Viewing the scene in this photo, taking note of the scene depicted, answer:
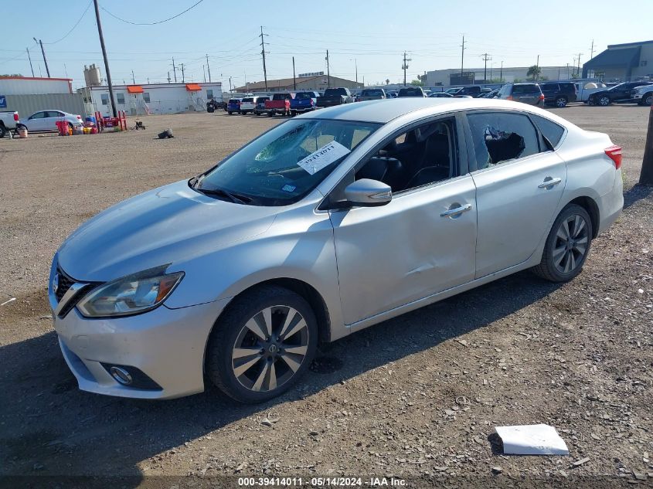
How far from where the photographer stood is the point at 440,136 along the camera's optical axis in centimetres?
402

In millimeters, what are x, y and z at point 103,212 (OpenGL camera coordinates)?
(-1720, 244, -3971)

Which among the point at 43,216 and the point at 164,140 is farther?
the point at 164,140

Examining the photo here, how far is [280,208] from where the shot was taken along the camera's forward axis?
3.18 metres

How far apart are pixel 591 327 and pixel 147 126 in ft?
119

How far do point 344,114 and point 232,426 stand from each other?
2433 millimetres

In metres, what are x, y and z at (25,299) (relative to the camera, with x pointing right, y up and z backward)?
(-2.82, -0.51, -4.83)

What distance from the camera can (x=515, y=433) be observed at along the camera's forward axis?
2.80 meters

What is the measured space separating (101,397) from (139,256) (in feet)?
3.59

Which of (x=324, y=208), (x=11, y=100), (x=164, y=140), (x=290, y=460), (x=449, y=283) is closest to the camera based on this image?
(x=290, y=460)

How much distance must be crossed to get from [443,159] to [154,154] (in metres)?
14.4

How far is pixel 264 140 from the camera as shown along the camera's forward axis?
433 cm

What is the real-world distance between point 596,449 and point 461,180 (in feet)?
6.39

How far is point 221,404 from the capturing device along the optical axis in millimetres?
3209

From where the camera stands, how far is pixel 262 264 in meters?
2.91

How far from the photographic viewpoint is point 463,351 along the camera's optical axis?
3.71 m

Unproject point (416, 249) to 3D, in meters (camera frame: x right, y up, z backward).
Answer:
(0.62, -0.04, -3.55)

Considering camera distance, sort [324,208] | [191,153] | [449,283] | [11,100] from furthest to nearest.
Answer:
[11,100] → [191,153] → [449,283] → [324,208]

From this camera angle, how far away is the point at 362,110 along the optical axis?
13.2ft

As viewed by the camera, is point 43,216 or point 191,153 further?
point 191,153

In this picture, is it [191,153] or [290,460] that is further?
[191,153]

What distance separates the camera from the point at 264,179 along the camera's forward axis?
3.69m

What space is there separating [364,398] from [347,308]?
57 centimetres
